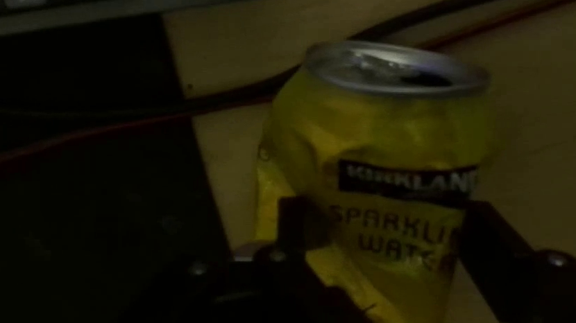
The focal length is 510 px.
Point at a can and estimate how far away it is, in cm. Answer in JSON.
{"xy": [377, 138], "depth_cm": 13.8}
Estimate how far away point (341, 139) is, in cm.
14.1
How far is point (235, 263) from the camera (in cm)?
12.6
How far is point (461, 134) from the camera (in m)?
0.14
